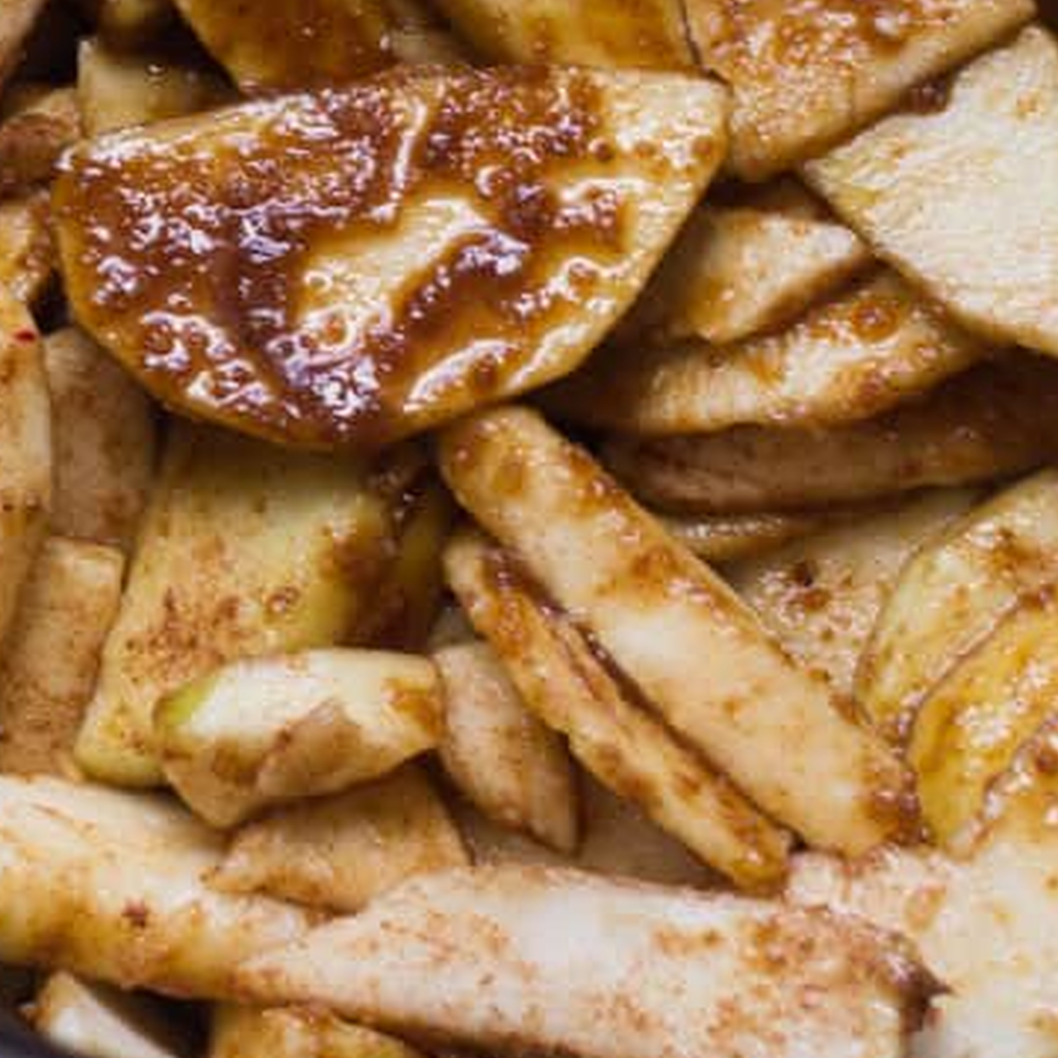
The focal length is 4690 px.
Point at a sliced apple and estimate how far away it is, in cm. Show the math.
Pixel: (623, 985)
Edge pixels: (257, 953), (918, 1015)
Apparent size = sqrt((918 - 257)^2 + (1015 - 953)^2) = 664 px
Physical size ≈ 6.4 cm
Depth = focal length * physical size / apparent size = 4690 * 6.4 / 664 = 45.2 cm
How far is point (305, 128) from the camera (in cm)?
51.5
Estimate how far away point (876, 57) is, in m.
0.525
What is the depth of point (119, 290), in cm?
50.6
